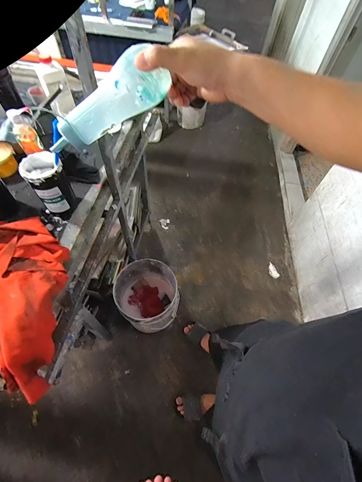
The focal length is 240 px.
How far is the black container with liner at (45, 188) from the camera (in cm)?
71.9
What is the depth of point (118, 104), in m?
0.308
